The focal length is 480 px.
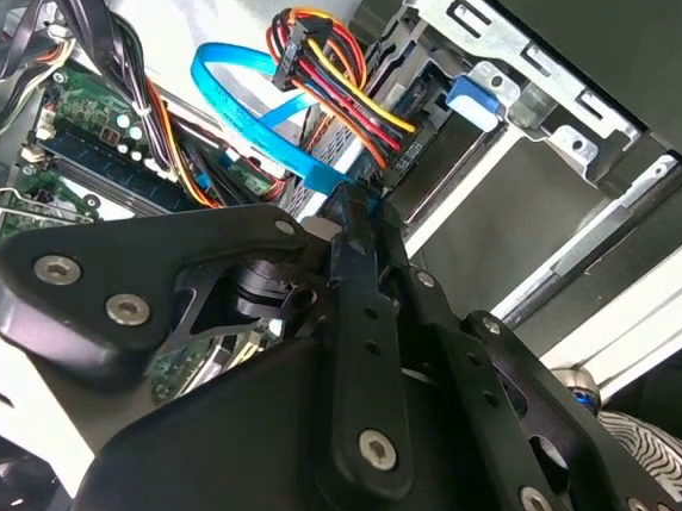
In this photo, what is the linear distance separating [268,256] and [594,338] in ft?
1.326

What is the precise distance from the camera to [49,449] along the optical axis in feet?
0.219

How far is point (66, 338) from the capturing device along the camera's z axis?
0.063 meters

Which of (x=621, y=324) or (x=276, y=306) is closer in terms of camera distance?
(x=276, y=306)

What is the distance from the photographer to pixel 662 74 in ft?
0.413

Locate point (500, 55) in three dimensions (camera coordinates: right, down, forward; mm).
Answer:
(44, -55, 129)

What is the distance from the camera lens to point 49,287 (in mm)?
65

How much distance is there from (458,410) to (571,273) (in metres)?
0.106

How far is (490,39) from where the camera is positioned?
126 millimetres

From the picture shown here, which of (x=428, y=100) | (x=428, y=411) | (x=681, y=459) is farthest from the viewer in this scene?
(x=681, y=459)

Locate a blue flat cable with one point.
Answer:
(249,120)

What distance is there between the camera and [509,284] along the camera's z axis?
18.3cm

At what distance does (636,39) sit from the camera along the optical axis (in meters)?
0.121

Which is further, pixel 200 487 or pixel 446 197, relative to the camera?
pixel 446 197

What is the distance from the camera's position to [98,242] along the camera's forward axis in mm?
77

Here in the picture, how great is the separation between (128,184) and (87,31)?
0.126m

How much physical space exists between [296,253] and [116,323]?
1.91 inches

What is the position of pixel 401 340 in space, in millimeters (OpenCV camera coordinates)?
(14, 20, 114)

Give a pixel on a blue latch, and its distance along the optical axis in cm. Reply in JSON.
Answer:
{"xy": [472, 95], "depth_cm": 14.2}
